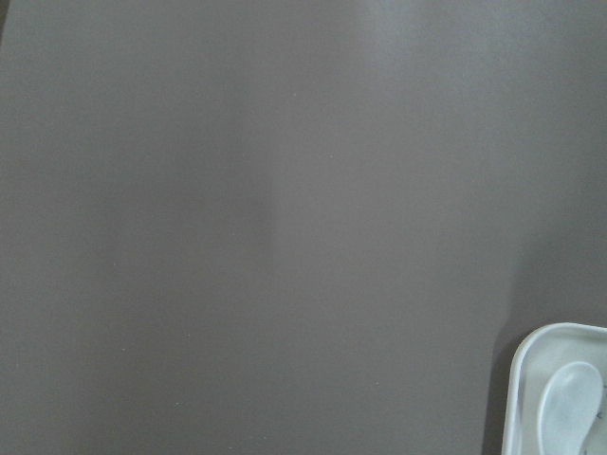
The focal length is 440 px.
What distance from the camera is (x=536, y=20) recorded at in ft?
0.991

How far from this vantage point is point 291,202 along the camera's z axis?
0.279m

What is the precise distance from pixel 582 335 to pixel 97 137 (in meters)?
0.328

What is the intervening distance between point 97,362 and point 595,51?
38.5 centimetres

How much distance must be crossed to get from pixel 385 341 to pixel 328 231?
77 mm

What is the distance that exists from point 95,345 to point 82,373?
0.057 feet

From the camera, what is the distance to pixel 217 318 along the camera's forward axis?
269 mm

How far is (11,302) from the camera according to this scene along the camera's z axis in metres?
0.261

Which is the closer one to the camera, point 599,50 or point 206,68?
point 206,68

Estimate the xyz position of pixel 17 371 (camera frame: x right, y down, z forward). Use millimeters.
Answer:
(-169, 83, 258)

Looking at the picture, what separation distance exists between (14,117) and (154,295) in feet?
0.459

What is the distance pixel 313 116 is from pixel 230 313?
0.135 metres

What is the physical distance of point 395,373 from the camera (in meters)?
0.274

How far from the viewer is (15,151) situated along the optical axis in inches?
10.59

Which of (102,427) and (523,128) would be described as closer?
(102,427)

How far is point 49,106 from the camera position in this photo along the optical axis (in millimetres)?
273

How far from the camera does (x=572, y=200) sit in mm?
293

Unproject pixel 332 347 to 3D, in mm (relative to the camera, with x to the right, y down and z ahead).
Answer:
(18, 73, 273)

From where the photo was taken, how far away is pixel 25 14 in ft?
0.906

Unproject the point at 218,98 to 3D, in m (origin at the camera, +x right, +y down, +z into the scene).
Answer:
(-0.054, -0.084, 0.281)

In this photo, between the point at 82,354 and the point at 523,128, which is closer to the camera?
the point at 82,354
